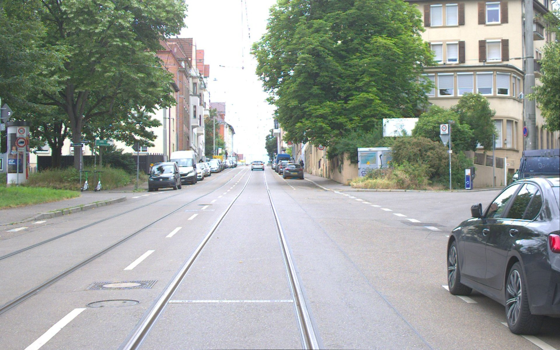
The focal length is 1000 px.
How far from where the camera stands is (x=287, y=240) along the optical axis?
1879cm

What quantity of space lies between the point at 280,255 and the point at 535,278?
7.74m

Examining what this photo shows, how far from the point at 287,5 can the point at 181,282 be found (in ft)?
210

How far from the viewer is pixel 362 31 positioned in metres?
72.3

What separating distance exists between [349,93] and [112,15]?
2217cm

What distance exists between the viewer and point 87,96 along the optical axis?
6043 centimetres

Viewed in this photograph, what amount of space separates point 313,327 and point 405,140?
56.2 meters

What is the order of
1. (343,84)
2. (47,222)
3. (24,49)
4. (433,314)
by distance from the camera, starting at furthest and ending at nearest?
(343,84)
(24,49)
(47,222)
(433,314)

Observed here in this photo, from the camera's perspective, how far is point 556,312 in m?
8.34

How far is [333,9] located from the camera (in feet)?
245

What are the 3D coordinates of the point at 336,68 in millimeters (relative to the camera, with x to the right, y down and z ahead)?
(4177, -7270, 71085)

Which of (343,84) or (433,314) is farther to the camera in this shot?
(343,84)

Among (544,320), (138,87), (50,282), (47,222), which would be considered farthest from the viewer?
(138,87)

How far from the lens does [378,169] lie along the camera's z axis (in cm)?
6262

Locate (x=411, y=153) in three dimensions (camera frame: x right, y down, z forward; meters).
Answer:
(8.36, -1.12, 62.63)

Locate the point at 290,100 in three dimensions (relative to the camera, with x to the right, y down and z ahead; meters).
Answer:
(0.88, -5.11, 72.77)

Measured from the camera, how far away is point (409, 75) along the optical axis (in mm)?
74980

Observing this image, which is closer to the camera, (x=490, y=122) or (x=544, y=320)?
(x=544, y=320)

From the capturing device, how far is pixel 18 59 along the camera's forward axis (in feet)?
115

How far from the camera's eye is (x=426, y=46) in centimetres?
7080

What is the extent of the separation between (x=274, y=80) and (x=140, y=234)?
55797 mm

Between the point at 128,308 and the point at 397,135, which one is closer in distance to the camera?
the point at 128,308

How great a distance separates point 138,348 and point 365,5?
2568 inches
